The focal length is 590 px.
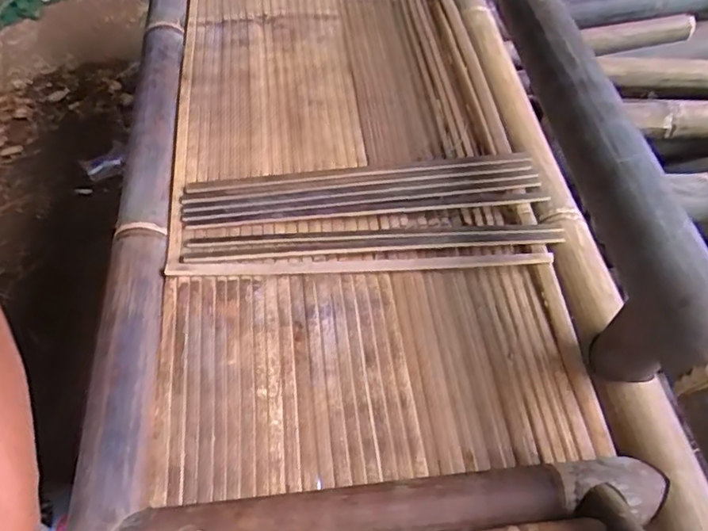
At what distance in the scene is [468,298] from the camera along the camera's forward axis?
2.173 feet

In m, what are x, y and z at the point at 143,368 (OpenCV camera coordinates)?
(-0.209, 0.103, 0.581)

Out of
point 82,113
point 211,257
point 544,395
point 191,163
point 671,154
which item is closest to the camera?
point 544,395

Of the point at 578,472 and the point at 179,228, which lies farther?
the point at 179,228

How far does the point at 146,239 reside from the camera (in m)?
0.687

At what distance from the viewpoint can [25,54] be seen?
1419 millimetres

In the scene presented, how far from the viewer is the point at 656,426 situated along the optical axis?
0.555 meters

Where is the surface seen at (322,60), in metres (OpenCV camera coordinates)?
(-0.049, -0.314, 0.896)

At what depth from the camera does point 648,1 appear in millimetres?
1324

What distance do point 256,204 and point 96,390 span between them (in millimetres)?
281

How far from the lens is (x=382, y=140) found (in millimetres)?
801

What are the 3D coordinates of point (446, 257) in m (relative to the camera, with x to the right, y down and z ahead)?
(0.108, -0.009, 0.681)

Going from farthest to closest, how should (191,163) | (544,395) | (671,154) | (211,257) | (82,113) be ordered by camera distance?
(82,113) → (671,154) → (191,163) → (211,257) → (544,395)

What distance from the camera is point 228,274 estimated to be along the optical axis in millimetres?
666

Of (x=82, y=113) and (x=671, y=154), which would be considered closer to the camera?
(x=671, y=154)

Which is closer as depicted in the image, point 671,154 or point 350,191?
point 350,191

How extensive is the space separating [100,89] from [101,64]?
5.15 inches

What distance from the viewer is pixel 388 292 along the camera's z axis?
0.662 m

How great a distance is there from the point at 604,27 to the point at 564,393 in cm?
96.6

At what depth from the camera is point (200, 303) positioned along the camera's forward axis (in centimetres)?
64.7

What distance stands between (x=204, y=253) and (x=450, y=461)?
0.355 m

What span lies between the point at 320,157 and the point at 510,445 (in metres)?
0.417

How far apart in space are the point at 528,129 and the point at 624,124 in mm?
264
